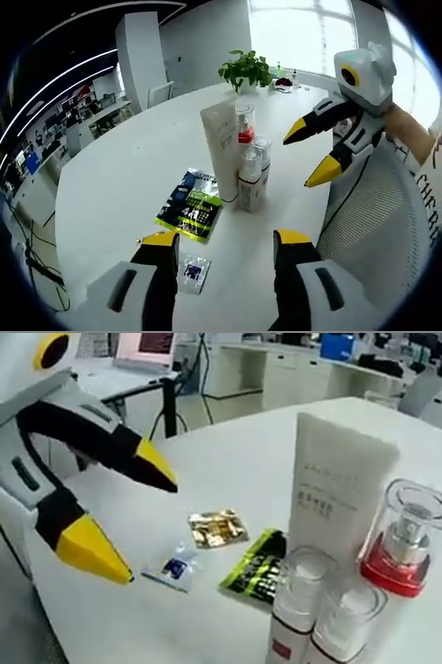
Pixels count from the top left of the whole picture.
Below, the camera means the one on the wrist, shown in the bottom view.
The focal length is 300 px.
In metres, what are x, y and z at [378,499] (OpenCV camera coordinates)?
(0.078, -0.001, 0.136)

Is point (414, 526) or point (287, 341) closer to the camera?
point (414, 526)

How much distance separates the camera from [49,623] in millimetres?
263

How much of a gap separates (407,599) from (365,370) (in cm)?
251.3

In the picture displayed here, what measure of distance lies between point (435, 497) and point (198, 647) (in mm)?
216

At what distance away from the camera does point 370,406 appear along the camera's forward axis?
3.206ft

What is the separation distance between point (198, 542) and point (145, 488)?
0.530 feet

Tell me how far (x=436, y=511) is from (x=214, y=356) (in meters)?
3.67

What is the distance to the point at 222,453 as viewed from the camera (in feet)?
1.86

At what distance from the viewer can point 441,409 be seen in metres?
1.69

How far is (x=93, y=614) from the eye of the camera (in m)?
0.27

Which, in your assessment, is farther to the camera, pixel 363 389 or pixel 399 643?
pixel 363 389

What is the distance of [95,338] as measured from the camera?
14.909 feet

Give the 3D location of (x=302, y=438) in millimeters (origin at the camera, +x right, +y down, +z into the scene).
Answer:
(43, -34, 159)

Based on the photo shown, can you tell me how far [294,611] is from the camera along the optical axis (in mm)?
155

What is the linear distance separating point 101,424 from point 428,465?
2.131 feet

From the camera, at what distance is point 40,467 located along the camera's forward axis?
0.16 m

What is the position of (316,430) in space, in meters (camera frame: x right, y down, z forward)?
(0.049, -0.037, 0.151)

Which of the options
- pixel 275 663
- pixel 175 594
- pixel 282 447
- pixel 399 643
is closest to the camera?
pixel 275 663

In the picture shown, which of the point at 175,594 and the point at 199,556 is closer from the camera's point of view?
the point at 175,594

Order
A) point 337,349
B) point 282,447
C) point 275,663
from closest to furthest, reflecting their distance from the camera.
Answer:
point 275,663 → point 282,447 → point 337,349

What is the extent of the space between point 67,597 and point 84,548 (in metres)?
0.18

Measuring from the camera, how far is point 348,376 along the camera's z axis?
2.46 metres
